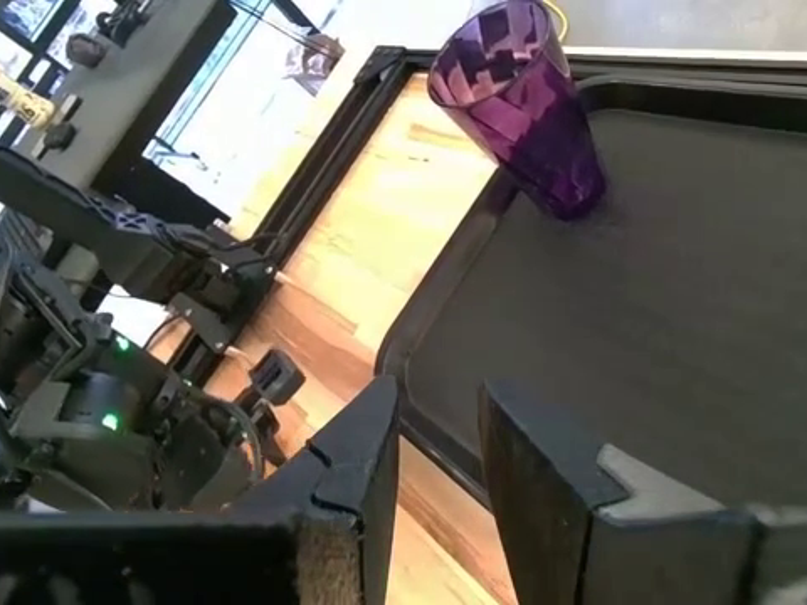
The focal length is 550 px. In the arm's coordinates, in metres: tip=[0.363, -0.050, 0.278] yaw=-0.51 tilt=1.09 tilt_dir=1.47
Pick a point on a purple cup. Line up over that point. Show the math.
Purple cup: at (479, 64)
Going straight down, the gripper lands at: (730, 570)
Gap right in the picture ≈ -0.037 m
Gap up in the picture ≈ 0.323 m
Picture right, in the arm's axes = (cos(yaw), sin(yaw)) = (cos(-0.51), sin(-0.51)) = (0.873, -0.488)
Picture up, in the arm's axes = (-sin(yaw), cos(yaw)) = (0.488, 0.873)
Move = gap right × picture right + gap up × picture up = -0.037 × (0.873, -0.488) + 0.323 × (0.488, 0.873) = (0.125, 0.300) m
New position = tip + move = (0.363, -0.050) + (0.125, 0.300) = (0.488, 0.250) m
Length of the move = √(0.125² + 0.300²) = 0.325 m
Lined up before moving (within 0.02 m)? 0.325 ≥ 0.02, so no
